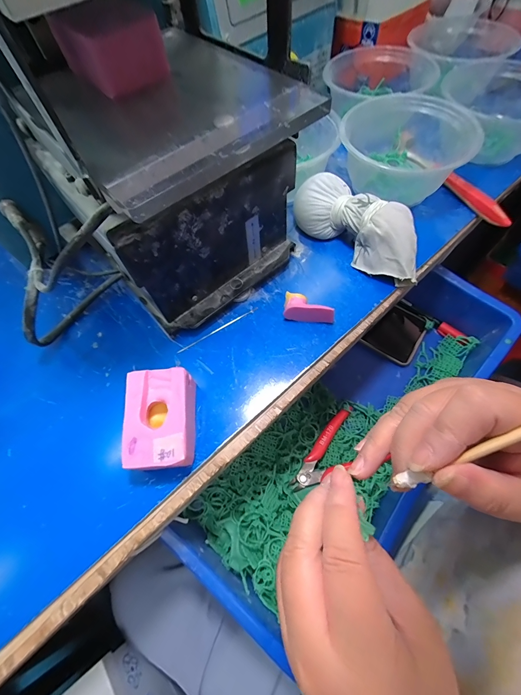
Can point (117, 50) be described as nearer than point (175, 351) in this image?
Yes

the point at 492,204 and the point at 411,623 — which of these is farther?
the point at 492,204

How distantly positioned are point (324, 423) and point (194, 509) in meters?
0.180

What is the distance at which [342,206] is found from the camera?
0.946ft

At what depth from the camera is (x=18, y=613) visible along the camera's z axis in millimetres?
193

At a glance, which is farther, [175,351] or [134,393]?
[175,351]

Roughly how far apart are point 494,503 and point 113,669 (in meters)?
0.400

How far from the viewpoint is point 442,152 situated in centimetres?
34.3

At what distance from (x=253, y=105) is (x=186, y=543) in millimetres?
337

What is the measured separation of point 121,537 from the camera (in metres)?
0.212

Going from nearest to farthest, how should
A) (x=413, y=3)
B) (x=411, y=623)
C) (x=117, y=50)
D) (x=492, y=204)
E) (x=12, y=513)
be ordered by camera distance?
(x=411, y=623) < (x=117, y=50) < (x=12, y=513) < (x=492, y=204) < (x=413, y=3)

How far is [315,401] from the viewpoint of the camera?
0.378m

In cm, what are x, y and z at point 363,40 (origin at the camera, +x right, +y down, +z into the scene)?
(14.3, -42.4, 40.9)

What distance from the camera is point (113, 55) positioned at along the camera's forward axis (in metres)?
0.169

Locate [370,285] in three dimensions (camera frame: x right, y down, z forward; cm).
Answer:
(11.0, -6.2, 29.4)

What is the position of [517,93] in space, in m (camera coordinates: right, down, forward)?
(0.322, -0.318, 0.371)

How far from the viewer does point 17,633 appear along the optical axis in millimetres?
189

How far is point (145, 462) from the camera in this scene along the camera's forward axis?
20.6cm

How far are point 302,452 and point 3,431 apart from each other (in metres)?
0.293

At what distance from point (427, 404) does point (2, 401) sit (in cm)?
33.6

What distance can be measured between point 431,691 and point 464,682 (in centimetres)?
9.8

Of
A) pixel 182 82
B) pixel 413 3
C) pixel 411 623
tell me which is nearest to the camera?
pixel 411 623

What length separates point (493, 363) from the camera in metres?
0.327
